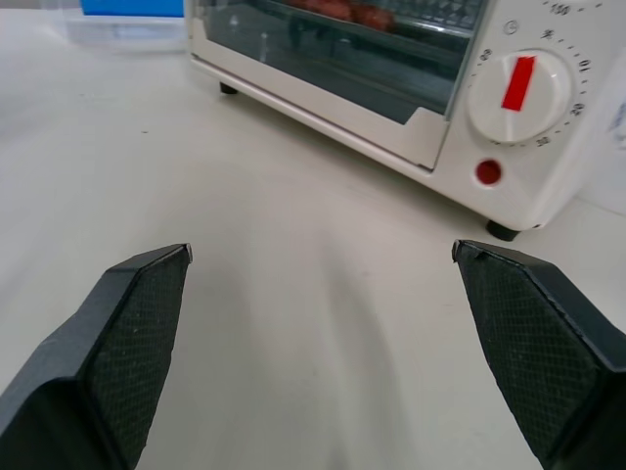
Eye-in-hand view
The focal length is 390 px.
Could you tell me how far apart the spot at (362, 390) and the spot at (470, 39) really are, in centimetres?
Approximately 17.6 centimetres
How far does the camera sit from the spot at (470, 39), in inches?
Approximately 7.7 inches
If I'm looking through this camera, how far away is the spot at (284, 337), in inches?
Approximately 6.4 inches
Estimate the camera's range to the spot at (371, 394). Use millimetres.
Approximately 143 millimetres
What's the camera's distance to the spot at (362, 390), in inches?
Approximately 5.7 inches
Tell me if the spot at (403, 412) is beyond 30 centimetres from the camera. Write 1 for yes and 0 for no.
0
